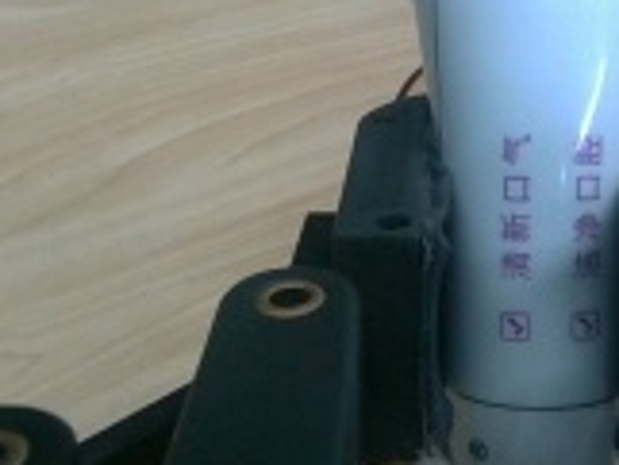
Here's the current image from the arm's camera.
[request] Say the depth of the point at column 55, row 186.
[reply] 31.7 centimetres.
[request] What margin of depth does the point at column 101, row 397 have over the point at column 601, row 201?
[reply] 18.4 centimetres.
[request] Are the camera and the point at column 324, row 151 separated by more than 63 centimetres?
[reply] No.
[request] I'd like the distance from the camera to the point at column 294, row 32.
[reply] 38.0 centimetres.
